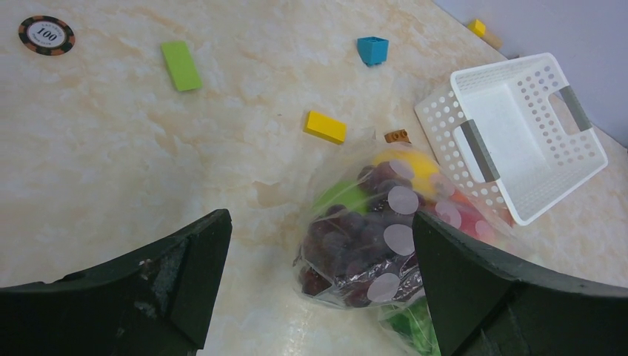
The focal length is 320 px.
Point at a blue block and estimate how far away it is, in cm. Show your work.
Pixel: (372, 49)
Edges: (358, 51), (387, 51)
Apparent size = 387 − 358 = 29 px
Actual size ≈ 4.2 cm
Depth = focal length × actual size / apparent size = 320 × 4.2 / 29 = 46.3 cm
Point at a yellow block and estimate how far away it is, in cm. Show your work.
Pixel: (326, 127)
Edges: (305, 120), (346, 135)
Apparent size = √((346 − 305)² + (135 − 120)²) = 44 px
Actual size ≈ 5.4 cm
Depth = focal length × actual size / apparent size = 320 × 5.4 / 44 = 39.3 cm
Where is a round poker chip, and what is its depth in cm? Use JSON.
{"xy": [46, 35], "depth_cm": 29.0}
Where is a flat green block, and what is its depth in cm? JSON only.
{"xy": [181, 65], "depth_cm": 32.5}
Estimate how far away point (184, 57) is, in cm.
32.8
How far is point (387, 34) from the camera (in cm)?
49.8
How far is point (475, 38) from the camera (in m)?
0.61
